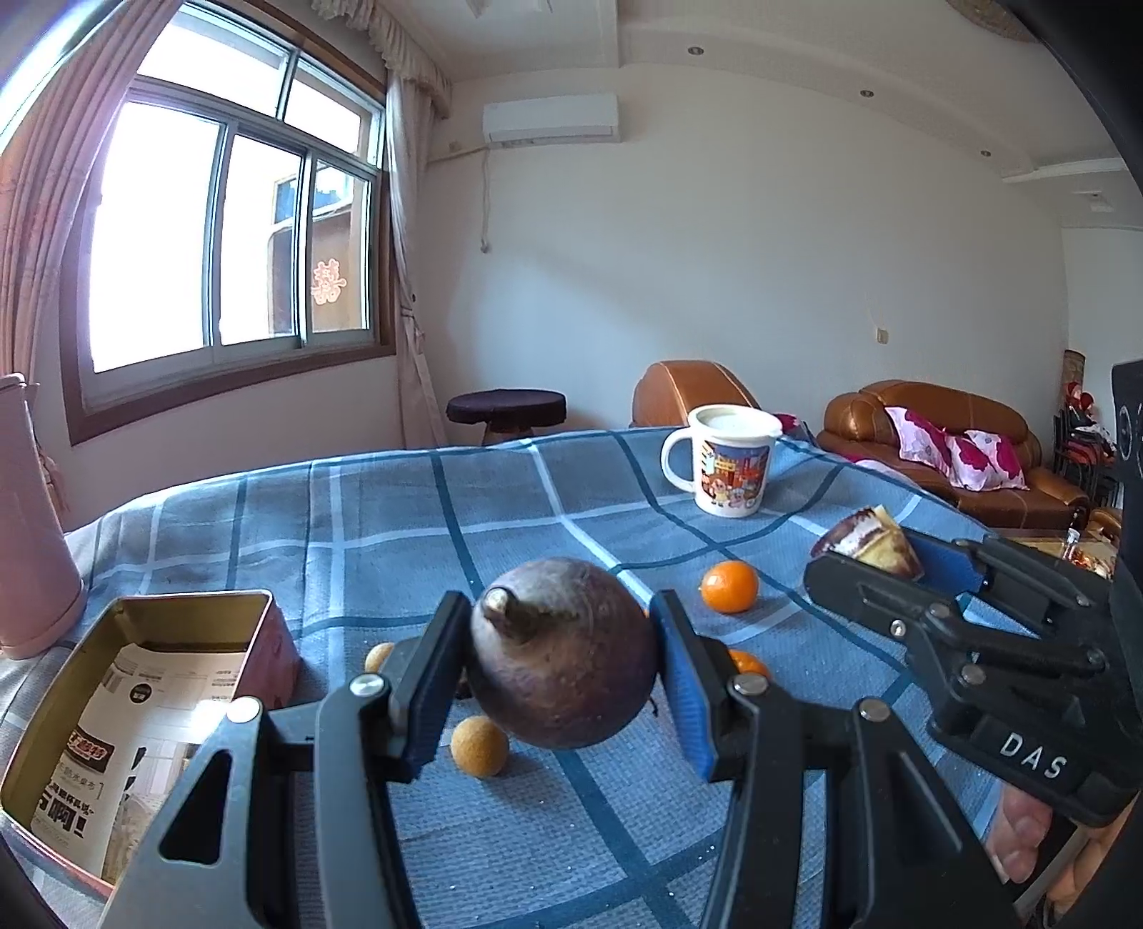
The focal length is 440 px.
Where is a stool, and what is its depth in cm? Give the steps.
Position in the image: (506, 411)
Opposite edges: (453, 422), (566, 406)
Apparent size = √((566 − 453)² + (422 − 406)²) = 114 px
Real size ≈ 55.7 cm
Depth = focal length × real size / apparent size = 440 × 55.7 / 114 = 215.0 cm
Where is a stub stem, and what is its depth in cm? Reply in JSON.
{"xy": [503, 605], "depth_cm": 8.5}
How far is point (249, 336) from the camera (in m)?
1.26
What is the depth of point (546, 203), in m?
2.12
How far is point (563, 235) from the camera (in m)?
2.19
